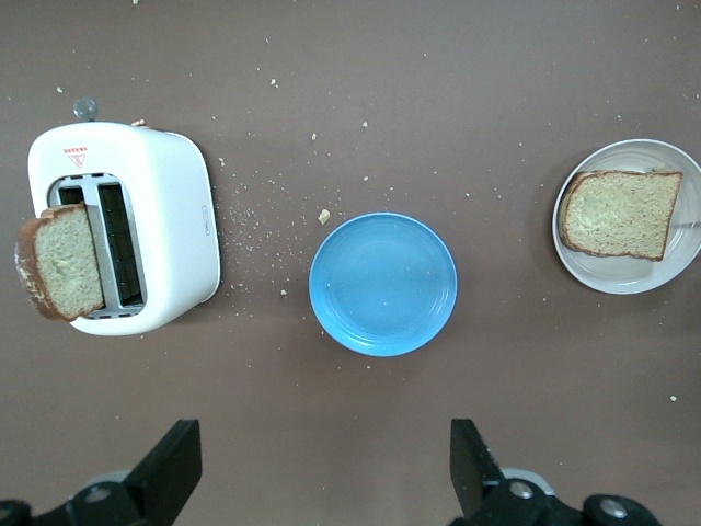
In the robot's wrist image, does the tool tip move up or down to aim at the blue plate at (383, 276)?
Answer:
up
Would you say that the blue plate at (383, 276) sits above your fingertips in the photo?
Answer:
yes
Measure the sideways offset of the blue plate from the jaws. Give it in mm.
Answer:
right by 50
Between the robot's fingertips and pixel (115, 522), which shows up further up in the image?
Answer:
the robot's fingertips
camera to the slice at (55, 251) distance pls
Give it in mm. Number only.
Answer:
389
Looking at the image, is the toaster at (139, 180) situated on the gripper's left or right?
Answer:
left
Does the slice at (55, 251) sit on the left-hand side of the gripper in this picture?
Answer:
yes
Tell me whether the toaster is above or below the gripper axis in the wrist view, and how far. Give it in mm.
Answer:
up by 126
